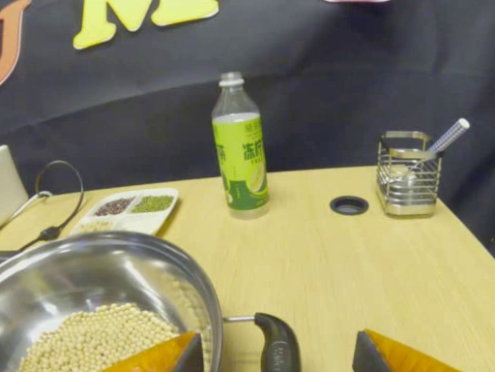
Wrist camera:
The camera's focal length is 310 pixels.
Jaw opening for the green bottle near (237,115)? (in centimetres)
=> Looks like 5.8 cm.
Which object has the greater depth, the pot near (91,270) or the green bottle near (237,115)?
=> The green bottle is further.
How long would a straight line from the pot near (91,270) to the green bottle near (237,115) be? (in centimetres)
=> Around 25.7 cm.
